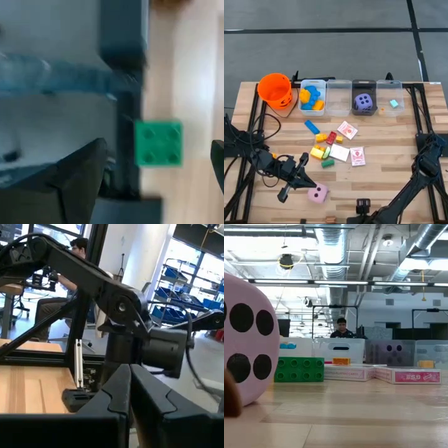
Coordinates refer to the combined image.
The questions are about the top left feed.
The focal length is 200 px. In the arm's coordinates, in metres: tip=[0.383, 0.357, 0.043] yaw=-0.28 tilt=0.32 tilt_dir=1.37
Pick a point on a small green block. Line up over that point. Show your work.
Small green block: at (157, 143)
Spot straight below the gripper: (156, 138)
Gap right in the image: about 0.001 m
Gap up in the image: about -0.003 m
Image right, in the arm's axes = (cos(yaw), sin(yaw)) = (cos(-0.28), sin(-0.28)) = (0.961, -0.276)
Image up, in the arm's axes = (-sin(yaw), cos(yaw)) = (0.276, 0.961)
Move = gap right * image right + gap up * image up = 0.001 * (0.961, -0.276) + (-0.003) * (0.276, 0.961) = (0.000, -0.003) m
Goal = tip + move = (0.383, 0.357) + (0.000, -0.003) = (0.383, 0.354) m
Length of the move = sqrt(0.000^2 + (-0.003)^2) = 0.003 m
Lined up to begin with (within 0.02 m)? 0.003 < 0.02, so yes
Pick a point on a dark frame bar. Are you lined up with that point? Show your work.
Dark frame bar: at (127, 124)
Spot straight below the gripper: (156, 138)
Gap right in the image: about -0.021 m
Gap up in the image: about 0.008 m
Image right, in the arm's axes = (cos(yaw), sin(yaw)) = (cos(-0.28), sin(-0.28)) = (0.961, -0.276)
Image up, in the arm's axes = (-sin(yaw), cos(yaw)) = (0.276, 0.961)
Move = gap right * image right + gap up * image up = -0.021 * (0.961, -0.276) + 0.008 * (0.276, 0.961) = (-0.018, 0.013) m
Goal = tip + move = (0.383, 0.357) + (-0.018, 0.013) = (0.365, 0.370) m
Length of the move = sqrt((-0.018)^2 + 0.013^2) = 0.022 m
Lined up (within 0.02 m)? 0.022 >= 0.02, so no
